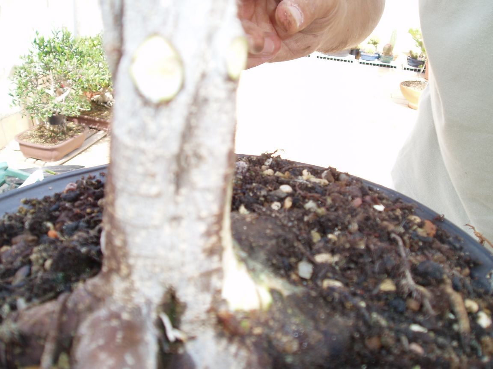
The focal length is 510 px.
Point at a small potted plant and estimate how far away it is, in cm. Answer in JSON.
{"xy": [58, 91], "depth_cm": 240.5}
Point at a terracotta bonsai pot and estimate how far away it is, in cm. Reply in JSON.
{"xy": [51, 149], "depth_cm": 221.7}
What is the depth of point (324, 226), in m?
0.945
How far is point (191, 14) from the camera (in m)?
0.715
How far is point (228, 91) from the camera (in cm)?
73.8
